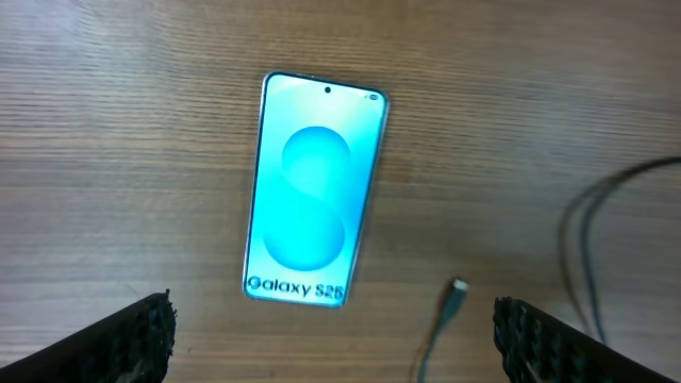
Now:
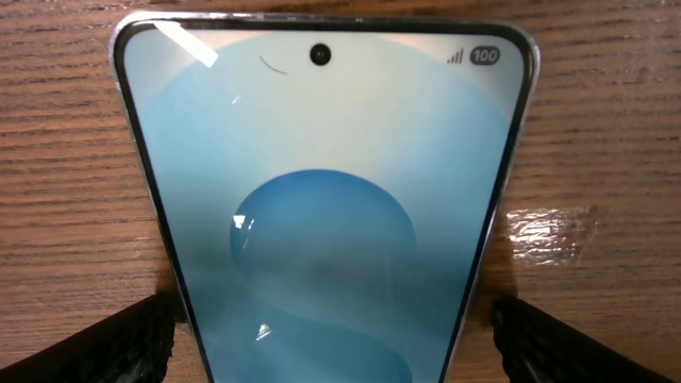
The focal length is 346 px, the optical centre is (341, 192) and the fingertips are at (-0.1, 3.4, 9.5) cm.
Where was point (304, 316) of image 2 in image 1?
[301, 190]
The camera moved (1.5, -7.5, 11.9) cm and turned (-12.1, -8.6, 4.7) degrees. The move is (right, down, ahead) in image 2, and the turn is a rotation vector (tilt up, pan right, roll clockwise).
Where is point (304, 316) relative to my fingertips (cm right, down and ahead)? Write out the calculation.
Match in image 1: (301, 190)
Lens distortion: small
With the camera's turn undone = (301, 190) rotated by (12.1, 8.6, -4.7) degrees = (350, 117)
Shift in y = 117 - 316 = -199 px
Pixels from centre = 117 - 192 = -75 px
Depth = (focal length · move down - pixels from centre · move ahead) / shift = (346 · (-7.5) - (-75) · 11.9) / (-199) = (-2595 - (-892.5)) / (-199) = -1702.5 / (-199) = 8.6 cm
Right of the camera = (x - centre x) · depth / focal length = (304 - 341) · 8.6 / 346 = -0.9 cm
Down from the camera = (y - centre y) · depth / focal length = (316 - 192) · 8.6 / 346 = 3.1 cm
Offset = (right, down, depth) - fingertips = (-0.9, 3.1, 8.6) - (-0.1, 3.4, 9.5) = (-0.8, -0.3, -0.9) cm
Between the fingers? yes
